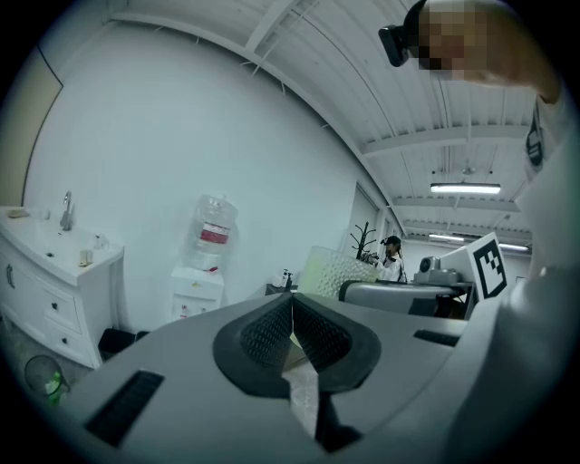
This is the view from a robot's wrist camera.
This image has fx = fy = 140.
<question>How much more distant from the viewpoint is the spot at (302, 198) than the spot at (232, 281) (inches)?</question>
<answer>15.0 in</answer>
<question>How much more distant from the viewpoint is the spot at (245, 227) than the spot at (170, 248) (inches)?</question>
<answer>12.5 in</answer>
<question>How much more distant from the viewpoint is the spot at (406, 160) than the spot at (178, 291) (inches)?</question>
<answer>47.8 in</answer>
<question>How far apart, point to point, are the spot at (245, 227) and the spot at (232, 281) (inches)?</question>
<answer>17.7 in</answer>
